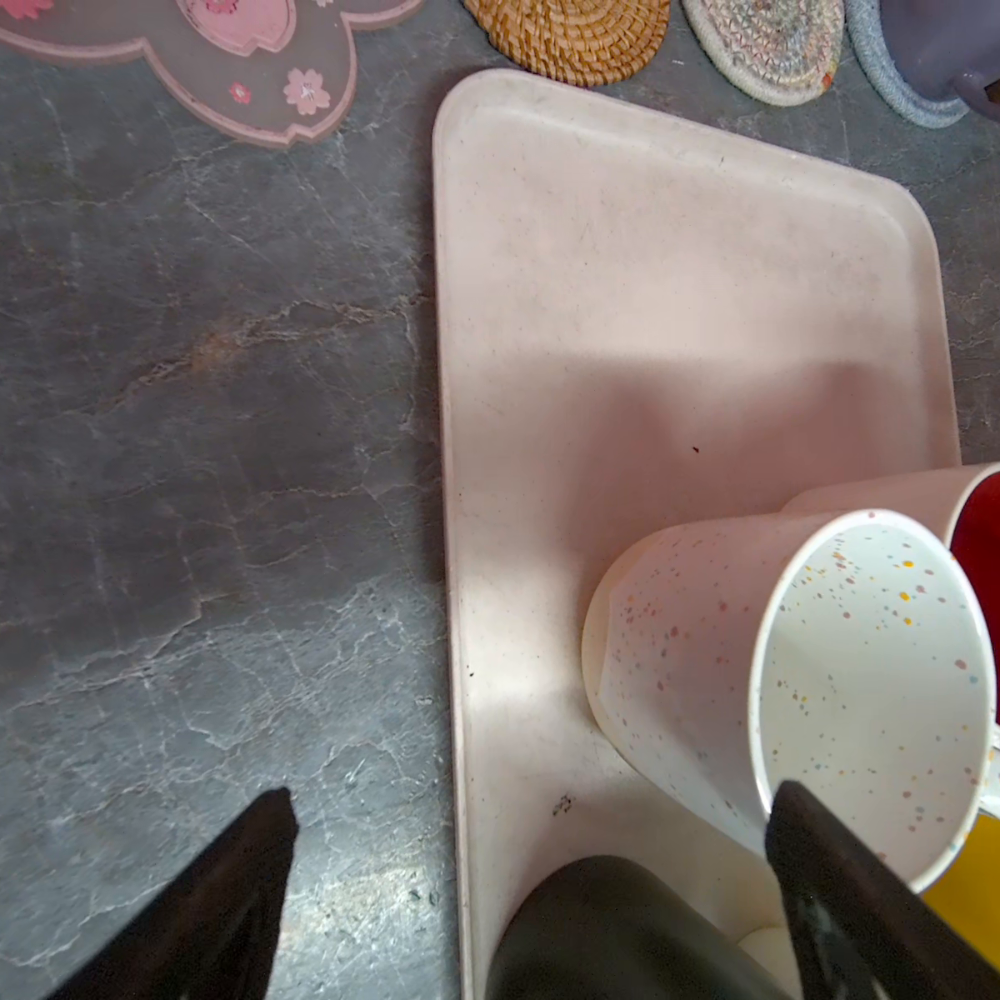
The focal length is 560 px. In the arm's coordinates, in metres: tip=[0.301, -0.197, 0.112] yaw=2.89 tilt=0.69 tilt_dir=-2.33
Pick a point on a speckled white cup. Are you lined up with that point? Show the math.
Speckled white cup: at (740, 685)
Spot straight below the gripper: (409, 697)
Offset right in the picture ≈ 0.055 m
Offset up in the picture ≈ 0.015 m
Picture right, in the arm's axes = (cos(yaw), sin(yaw)) = (cos(2.89), sin(2.89)) = (-0.969, 0.249)
Picture up, in the arm's axes = (-sin(yaw), cos(yaw)) = (-0.249, -0.969)
Move = offset right × picture right + offset up × picture up = 0.055 × (-0.969, 0.249) + 0.015 × (-0.249, -0.969) = (-0.057, -0.001) m
Target = tip + move = (0.301, -0.197) + (-0.057, -0.001) = (0.244, -0.198) m
Length of the move = √((-0.057)² + (-0.001)²) = 0.057 m
Lined up (within 0.02 m)? 0.057 ≥ 0.02, so no
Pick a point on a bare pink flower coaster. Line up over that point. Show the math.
Bare pink flower coaster: at (257, 64)
Spot straight below the gripper: (409, 697)
Offset right in the picture ≈ -0.057 m
Offset up in the picture ≈ 0.195 m
Picture right, in the arm's axes = (cos(yaw), sin(yaw)) = (cos(2.89), sin(2.89)) = (-0.969, 0.249)
Picture up, in the arm's axes = (-sin(yaw), cos(yaw)) = (-0.249, -0.969)
Move = offset right × picture right + offset up × picture up = -0.057 × (-0.969, 0.249) + 0.195 × (-0.249, -0.969) = (0.007, -0.203) m
Target = tip + move = (0.301, -0.197) + (0.007, -0.203) = (0.308, -0.400) m
Length of the move = √(0.007² + (-0.203)²) = 0.203 m
Lined up already (within 0.02 m)? 0.203 ≥ 0.02, so no
